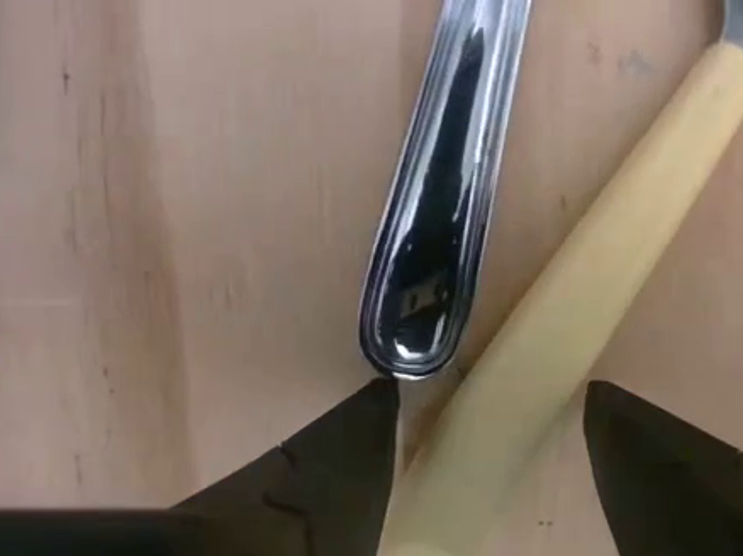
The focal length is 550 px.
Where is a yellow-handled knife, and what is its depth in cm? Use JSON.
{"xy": [562, 314], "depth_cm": 10.1}
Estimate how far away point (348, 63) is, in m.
0.09
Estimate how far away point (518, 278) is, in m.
0.10
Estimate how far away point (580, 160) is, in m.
0.10
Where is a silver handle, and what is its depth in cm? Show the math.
Position in the image: (438, 238)
Edge pixels: (395, 172), (492, 197)
Size in pixels = sqrt((492 - 395)^2 + (197 - 172)^2) = 100 px
True size ≈ 1.7 cm
Depth = focal length * true size / size in pixels = 550 * 1.7 / 100 = 9.3 cm
